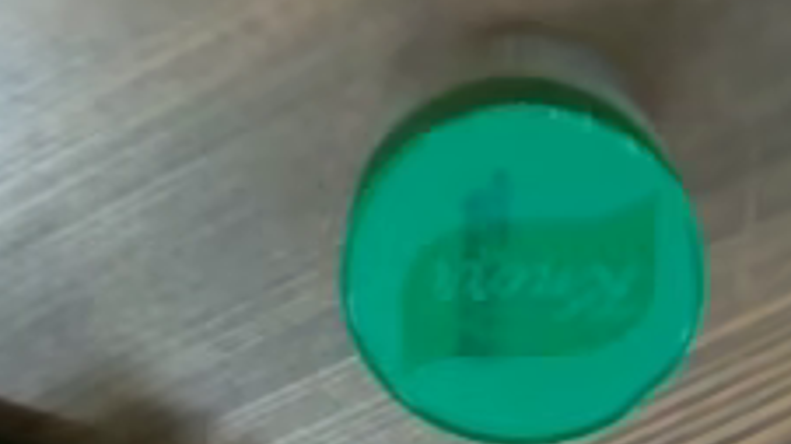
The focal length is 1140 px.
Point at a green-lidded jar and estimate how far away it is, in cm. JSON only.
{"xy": [526, 263], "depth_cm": 19.7}
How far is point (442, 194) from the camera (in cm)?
19.6
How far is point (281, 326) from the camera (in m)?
0.297
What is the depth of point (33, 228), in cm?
29.5
